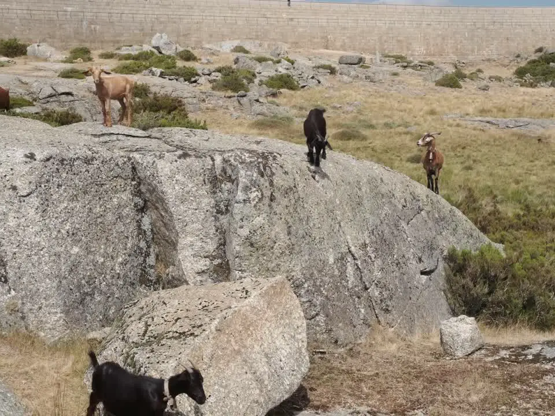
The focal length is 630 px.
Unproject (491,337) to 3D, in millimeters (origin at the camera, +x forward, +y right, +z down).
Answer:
(11733, 4013, 2428)

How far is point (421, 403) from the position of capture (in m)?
8.39

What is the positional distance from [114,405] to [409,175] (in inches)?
839

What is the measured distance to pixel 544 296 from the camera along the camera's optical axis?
530 inches

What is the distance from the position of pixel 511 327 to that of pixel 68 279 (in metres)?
8.51

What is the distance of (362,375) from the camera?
30.6 ft

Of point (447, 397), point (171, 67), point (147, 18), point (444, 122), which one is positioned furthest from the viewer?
point (147, 18)

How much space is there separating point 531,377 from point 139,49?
61749mm

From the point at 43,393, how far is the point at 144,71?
142ft

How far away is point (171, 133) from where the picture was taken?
1237 cm

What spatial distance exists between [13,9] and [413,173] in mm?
59584

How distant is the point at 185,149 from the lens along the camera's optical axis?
10695 millimetres

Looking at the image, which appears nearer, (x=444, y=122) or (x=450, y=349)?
(x=450, y=349)

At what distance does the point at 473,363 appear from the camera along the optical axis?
390 inches

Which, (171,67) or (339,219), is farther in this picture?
(171,67)

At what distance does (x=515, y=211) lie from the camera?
2097cm

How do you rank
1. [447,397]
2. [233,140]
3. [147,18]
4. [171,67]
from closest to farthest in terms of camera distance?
[447,397], [233,140], [171,67], [147,18]

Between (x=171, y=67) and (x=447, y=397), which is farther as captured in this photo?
(x=171, y=67)

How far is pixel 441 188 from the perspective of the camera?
24877mm

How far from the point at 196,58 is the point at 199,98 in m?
21.5

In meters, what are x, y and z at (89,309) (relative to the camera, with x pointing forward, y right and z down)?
(9.17, -2.68, 1.46)

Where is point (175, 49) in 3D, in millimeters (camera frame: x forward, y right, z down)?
(66721, -10642, -16529)

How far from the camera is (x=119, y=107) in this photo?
27.8m
